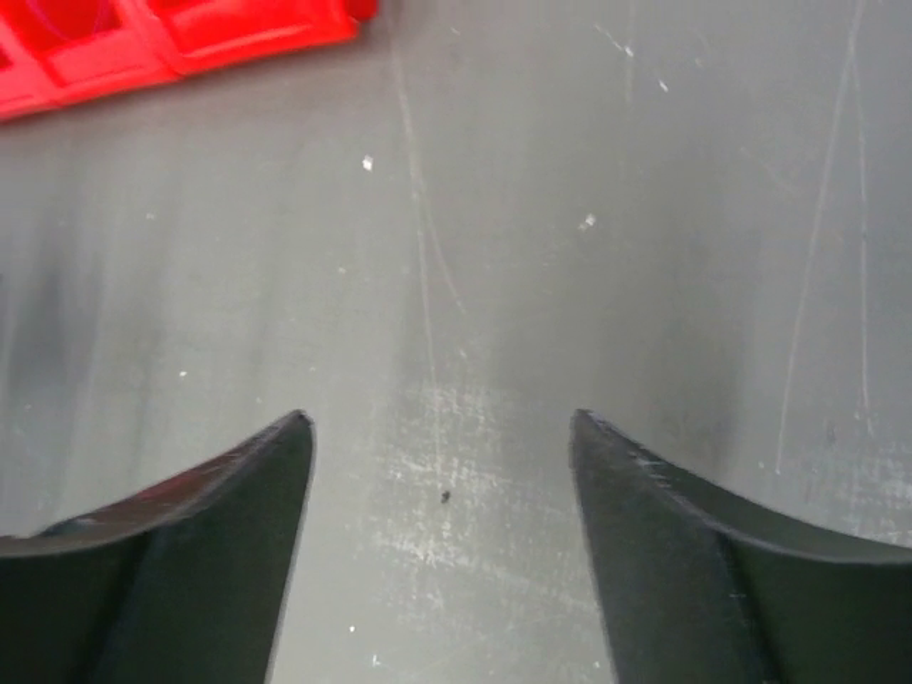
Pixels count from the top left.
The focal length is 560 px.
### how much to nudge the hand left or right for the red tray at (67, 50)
left by 8.7 in

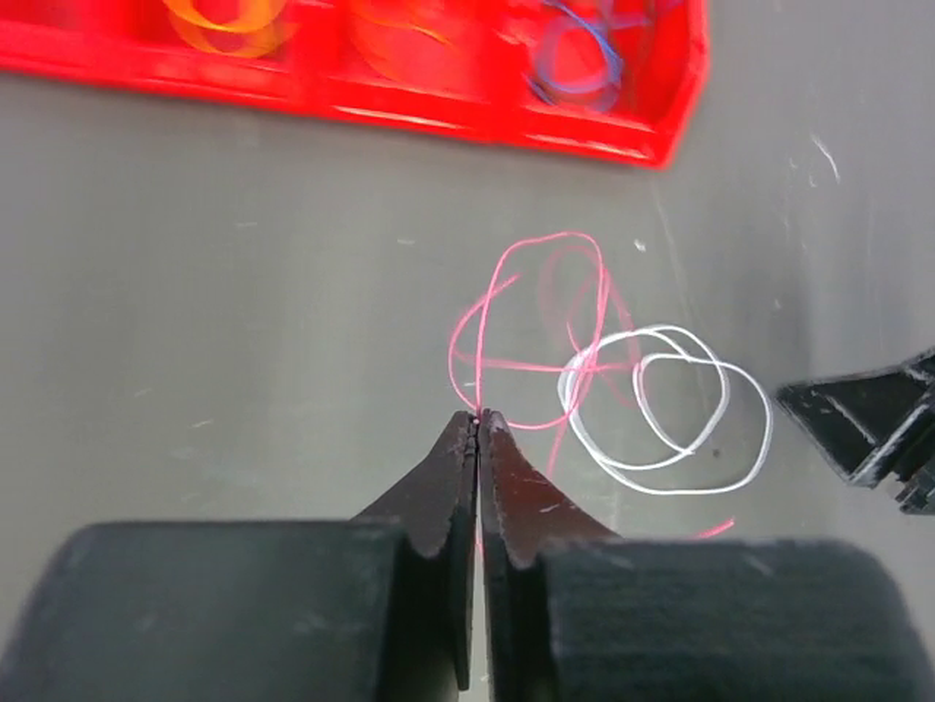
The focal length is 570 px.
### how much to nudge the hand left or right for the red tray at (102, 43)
left by 9.0 in

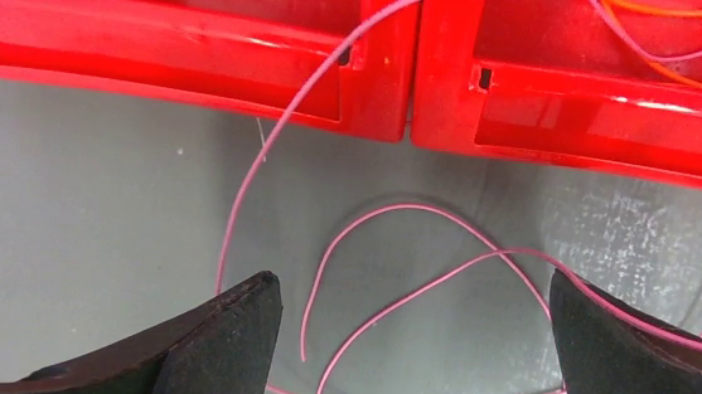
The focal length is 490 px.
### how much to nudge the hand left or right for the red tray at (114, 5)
left by 2.5 in

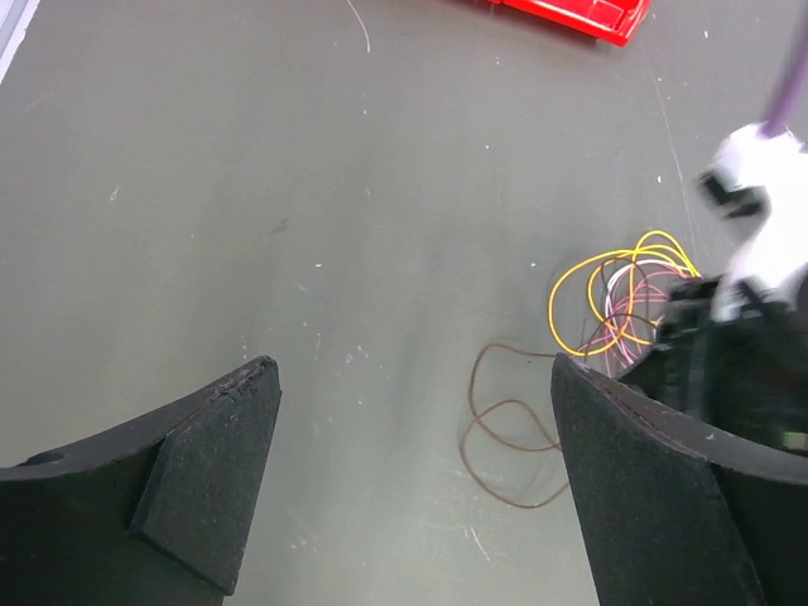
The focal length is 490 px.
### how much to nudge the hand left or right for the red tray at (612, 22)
right by 6.8 in

